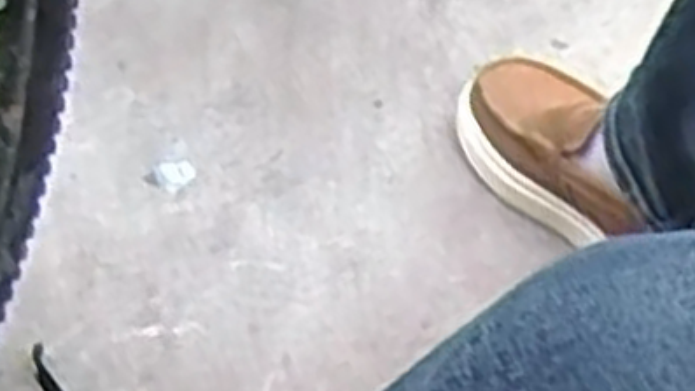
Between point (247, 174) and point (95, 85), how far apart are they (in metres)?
0.169

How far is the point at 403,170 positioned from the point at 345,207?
0.190 ft

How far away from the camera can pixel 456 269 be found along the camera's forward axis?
3.026ft

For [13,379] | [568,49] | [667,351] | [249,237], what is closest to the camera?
[667,351]

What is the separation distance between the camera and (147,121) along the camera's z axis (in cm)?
104.6

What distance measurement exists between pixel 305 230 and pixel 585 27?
31.5 cm

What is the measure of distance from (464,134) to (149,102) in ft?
0.861

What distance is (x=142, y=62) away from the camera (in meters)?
1.104

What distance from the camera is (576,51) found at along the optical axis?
108.7 centimetres

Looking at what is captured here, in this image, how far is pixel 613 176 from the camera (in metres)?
0.850

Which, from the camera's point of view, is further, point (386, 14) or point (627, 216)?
point (386, 14)

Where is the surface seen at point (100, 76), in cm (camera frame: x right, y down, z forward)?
(-20.6, -9.9, 108.7)

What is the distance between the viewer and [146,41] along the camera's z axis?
1.123m

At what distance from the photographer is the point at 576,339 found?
0.312m

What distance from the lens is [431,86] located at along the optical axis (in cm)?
106.3

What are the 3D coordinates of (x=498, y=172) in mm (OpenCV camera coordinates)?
(109, -17, 965)

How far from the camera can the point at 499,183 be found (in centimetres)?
96.8

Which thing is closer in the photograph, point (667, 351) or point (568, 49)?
point (667, 351)

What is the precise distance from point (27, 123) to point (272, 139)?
0.271 m

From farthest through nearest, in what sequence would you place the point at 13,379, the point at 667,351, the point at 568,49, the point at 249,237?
the point at 568,49, the point at 249,237, the point at 13,379, the point at 667,351

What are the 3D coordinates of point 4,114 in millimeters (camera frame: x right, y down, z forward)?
(-207, -49, 785)

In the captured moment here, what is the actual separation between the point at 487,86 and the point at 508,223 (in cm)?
10.3

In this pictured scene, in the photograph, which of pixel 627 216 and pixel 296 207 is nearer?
pixel 627 216
